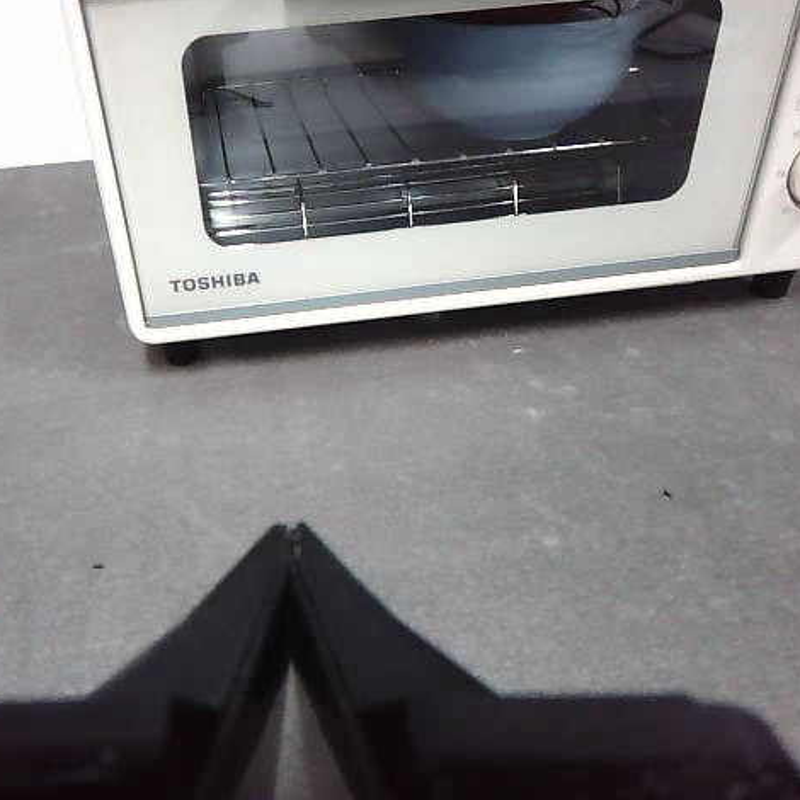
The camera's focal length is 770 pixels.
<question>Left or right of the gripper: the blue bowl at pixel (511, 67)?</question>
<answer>right</answer>
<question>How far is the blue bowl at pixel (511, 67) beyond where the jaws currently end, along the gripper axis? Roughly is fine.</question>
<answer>24 cm</answer>
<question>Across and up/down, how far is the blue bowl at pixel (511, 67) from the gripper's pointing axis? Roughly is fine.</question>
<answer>right by 9 cm and up by 8 cm</answer>
